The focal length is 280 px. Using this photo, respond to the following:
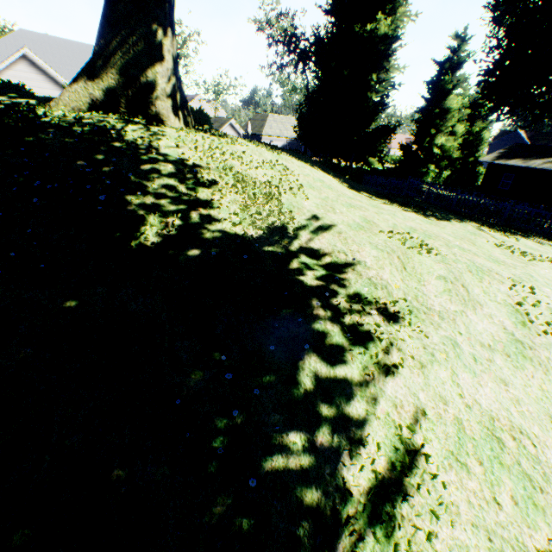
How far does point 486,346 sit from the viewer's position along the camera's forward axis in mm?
5012

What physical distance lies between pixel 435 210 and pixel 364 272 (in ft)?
31.7

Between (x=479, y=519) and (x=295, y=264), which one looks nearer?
(x=479, y=519)

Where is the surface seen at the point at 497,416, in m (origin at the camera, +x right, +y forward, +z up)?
(3.37, 4.20, -2.13)

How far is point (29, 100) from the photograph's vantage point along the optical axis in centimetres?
888

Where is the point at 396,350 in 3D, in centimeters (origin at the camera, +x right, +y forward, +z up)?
(198, 455, -123)

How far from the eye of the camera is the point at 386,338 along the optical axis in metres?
4.65

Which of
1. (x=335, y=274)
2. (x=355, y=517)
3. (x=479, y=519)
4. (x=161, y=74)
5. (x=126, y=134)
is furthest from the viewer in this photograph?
(x=161, y=74)

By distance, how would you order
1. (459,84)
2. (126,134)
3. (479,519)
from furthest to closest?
1. (459,84)
2. (126,134)
3. (479,519)

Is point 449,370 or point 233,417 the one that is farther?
point 449,370

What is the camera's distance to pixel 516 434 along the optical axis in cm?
410

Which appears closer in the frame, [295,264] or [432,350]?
[432,350]

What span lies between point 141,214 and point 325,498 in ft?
19.4

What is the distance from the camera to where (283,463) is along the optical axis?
3180mm

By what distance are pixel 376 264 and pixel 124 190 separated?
19.3 feet

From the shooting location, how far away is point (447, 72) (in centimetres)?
3203

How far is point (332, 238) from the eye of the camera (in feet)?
21.8

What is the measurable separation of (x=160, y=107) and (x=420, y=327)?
32.9 feet

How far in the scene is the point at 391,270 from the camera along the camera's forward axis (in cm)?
586

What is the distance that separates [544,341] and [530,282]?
183 centimetres

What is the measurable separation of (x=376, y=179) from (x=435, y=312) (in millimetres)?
22001

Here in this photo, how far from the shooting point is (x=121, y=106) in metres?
8.90

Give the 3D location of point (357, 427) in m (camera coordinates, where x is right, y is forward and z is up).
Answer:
(1.08, 3.64, -2.00)
